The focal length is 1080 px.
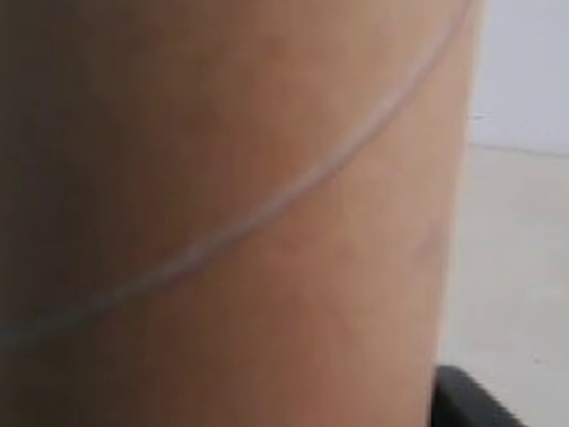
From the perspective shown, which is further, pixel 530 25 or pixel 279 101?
pixel 530 25

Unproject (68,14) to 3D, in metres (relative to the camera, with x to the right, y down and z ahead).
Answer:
(-0.014, -0.013, 0.069)

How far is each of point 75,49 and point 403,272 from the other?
0.033 metres

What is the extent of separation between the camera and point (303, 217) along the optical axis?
0.257 feet

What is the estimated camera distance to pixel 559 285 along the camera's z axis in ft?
1.535

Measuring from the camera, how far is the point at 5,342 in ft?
0.274

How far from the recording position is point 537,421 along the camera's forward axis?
1.278ft

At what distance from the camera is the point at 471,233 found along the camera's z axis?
51.0 cm

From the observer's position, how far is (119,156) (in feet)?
0.241

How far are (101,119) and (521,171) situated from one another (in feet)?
1.667

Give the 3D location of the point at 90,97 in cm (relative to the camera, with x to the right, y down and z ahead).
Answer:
(-1.3, -0.8, 7.1)

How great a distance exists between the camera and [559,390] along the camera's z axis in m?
0.405

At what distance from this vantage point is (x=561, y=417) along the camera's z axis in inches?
15.42

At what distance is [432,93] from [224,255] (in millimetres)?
19

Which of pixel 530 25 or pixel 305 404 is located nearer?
pixel 305 404

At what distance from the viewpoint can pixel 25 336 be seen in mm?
82

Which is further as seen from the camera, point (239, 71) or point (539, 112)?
point (539, 112)

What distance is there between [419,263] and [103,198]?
28 mm

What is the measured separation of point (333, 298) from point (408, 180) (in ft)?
0.035

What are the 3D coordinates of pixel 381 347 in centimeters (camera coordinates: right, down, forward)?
(0.8, 1.1, 9.0)
